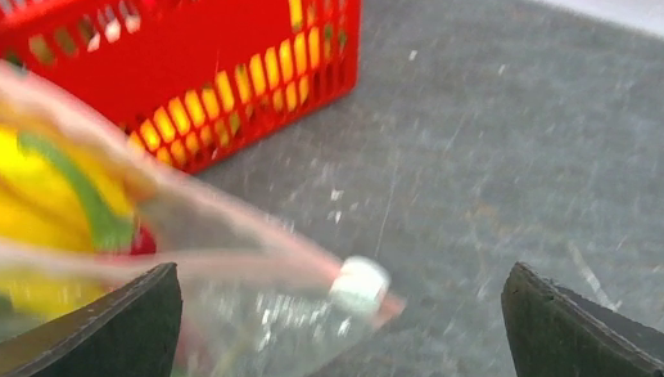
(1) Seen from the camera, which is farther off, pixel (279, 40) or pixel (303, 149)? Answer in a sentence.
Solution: Comparing pixel (279, 40) with pixel (303, 149), the object at greater depth is pixel (303, 149).
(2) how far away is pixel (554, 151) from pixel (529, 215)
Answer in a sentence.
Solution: The vector from pixel (529, 215) to pixel (554, 151) has a length of 0.078 m.
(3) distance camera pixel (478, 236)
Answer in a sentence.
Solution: Pixel (478, 236) is at a depth of 0.476 m.
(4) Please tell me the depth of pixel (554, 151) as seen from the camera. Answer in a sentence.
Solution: From the viewpoint of this photo, pixel (554, 151) is 0.519 m away.
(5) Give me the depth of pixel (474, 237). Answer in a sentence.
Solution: Seen from the camera, pixel (474, 237) lies at a depth of 0.475 m.
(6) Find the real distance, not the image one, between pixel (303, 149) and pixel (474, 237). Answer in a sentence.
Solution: Pixel (303, 149) and pixel (474, 237) are 0.191 m apart.
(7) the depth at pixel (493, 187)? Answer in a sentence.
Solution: In camera coordinates, pixel (493, 187) has a depth of 0.504 m.
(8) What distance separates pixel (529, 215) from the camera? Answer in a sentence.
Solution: The depth at pixel (529, 215) is 0.482 m.
